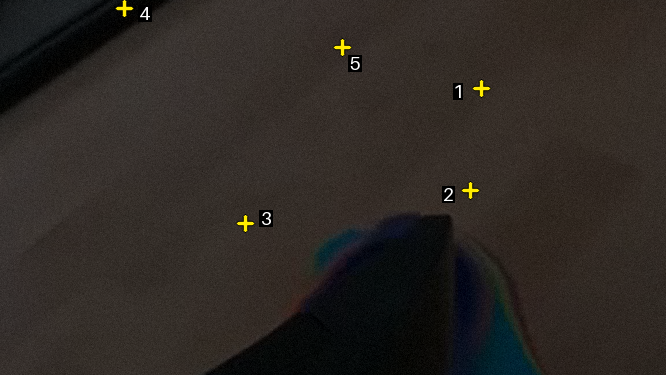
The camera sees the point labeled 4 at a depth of 52.4 cm.
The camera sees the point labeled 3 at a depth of 38.8 cm.
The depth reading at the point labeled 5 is 45.5 cm.
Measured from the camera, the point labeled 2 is 35.7 cm away.
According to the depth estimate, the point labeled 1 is 39.9 cm from the camera.
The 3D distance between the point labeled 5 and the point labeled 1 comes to 9.7 cm.
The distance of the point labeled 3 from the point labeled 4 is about 21.4 cm.
